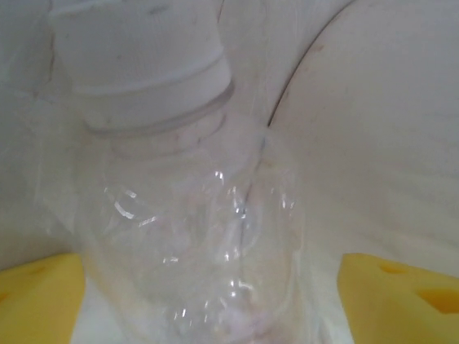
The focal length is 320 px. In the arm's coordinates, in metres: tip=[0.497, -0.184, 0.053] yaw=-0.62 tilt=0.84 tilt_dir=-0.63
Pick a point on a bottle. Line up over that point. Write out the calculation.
Bottle: pixel (188, 221)
Going straight down, the gripper lands at: (148, 227)
Gap right in the picture ~ 0.017 m
Gap up in the picture ~ -0.006 m
Picture right, in the arm's axes = (cos(yaw), sin(yaw)) = (cos(-0.62), sin(-0.62)) = (0.814, -0.581)
Picture up, in the arm's axes = (-sin(yaw), cos(yaw)) = (0.581, 0.814)
Move = gap right * picture right + gap up * picture up = 0.017 * (0.814, -0.581) + (-0.006) * (0.581, 0.814) = (0.010, -0.015) m
New position = tip + move = (0.497, -0.184) + (0.010, -0.015) = (0.507, -0.199) m
Length of the move = sqrt(0.010**2 + (-0.015)**2) = 0.018 m
Already lined up (within 0.02 m)? 0.018 < 0.02, so yes
